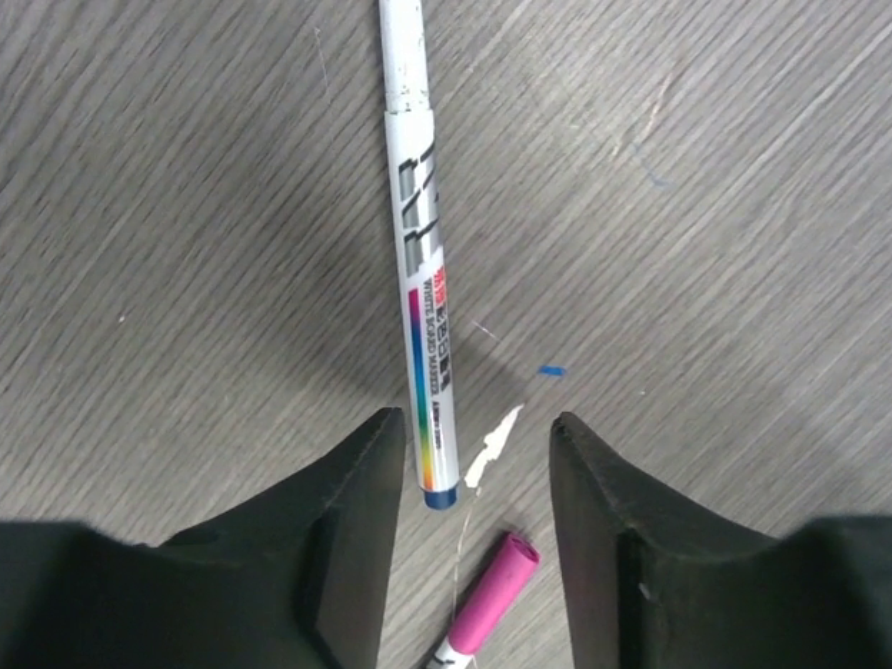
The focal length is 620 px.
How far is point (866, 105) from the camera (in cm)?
15.5
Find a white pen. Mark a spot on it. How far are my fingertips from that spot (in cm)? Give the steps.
Where the fingertips would meet: pixel (473, 426), depth ≈ 14.9 cm
White pen: pixel (419, 256), depth ≈ 13.6 cm
Forward = object depth - fingertip depth = 13.6 - 14.9 = -1.3 cm
Right of the fingertips ≈ -1.2 cm
Down from the fingertips ≈ -3.9 cm
Total distance = sqrt(forward^2 + right^2 + down^2) = sqrt((-1.3)^2 + (-1.2)^2 + (-3.9)^2) = 4.3 cm
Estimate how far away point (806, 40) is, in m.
0.144
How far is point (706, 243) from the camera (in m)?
0.161
